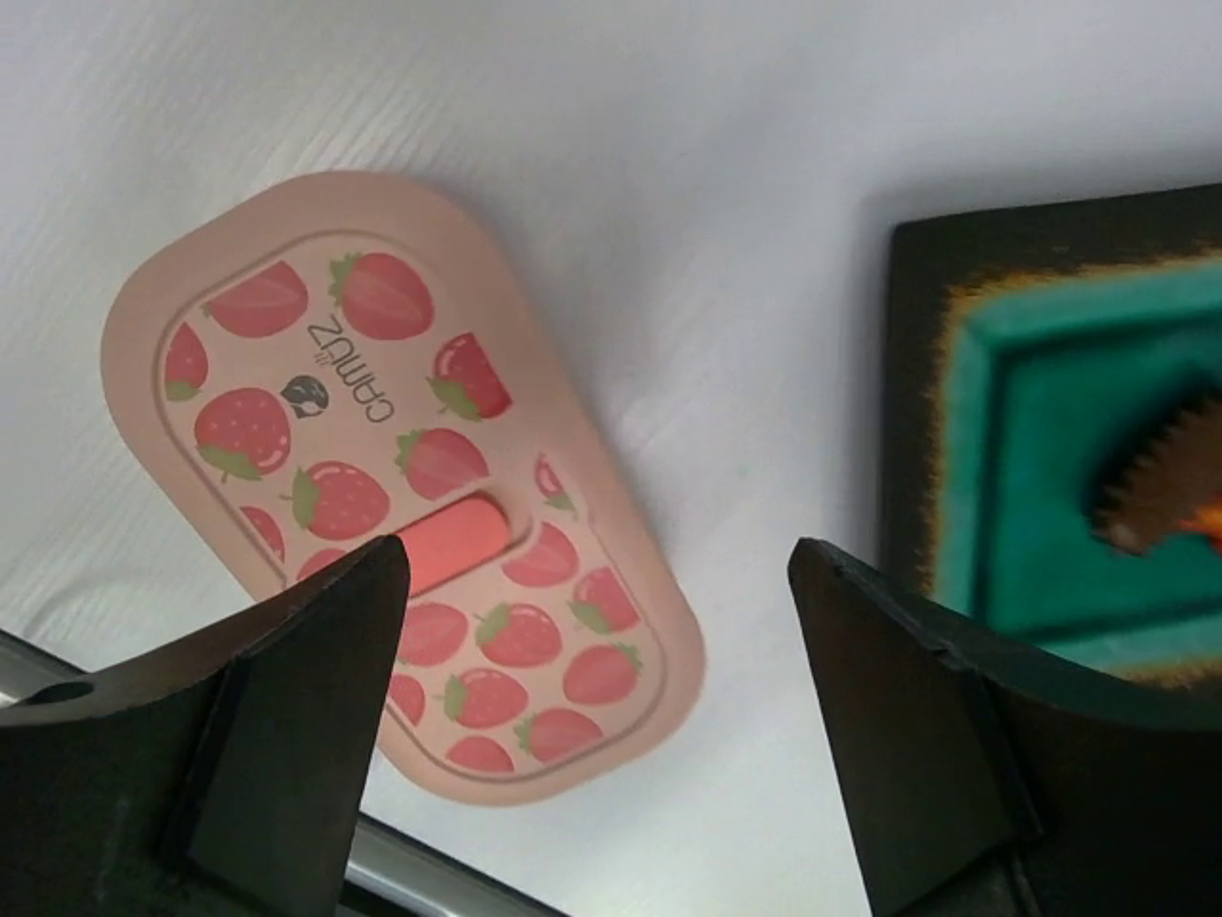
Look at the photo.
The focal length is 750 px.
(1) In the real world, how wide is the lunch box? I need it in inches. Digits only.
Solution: 4.0
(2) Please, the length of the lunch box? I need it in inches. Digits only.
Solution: 7.3
